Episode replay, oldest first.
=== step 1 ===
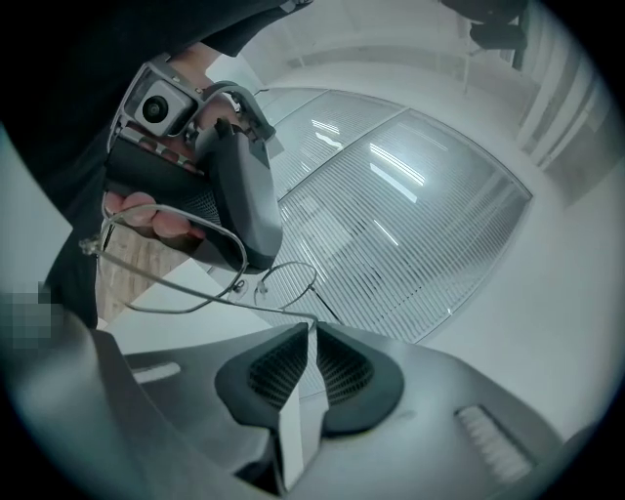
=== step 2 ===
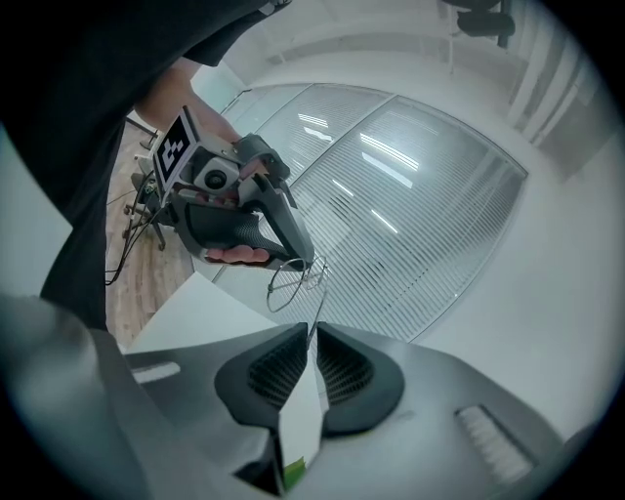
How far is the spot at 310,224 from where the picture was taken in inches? Roughly 37.6 inches.
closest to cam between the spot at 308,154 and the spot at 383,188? The spot at 383,188.
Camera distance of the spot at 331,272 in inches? Roughly 32.8 inches.
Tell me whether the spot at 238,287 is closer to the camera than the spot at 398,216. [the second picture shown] Nope.
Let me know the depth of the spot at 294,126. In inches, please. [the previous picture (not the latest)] Roughly 54.1 inches.
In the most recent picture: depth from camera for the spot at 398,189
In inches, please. Roughly 30.2 inches.
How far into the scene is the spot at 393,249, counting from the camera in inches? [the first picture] Roughly 26.7 inches.
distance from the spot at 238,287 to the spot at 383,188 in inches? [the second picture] Roughly 49.4 inches.
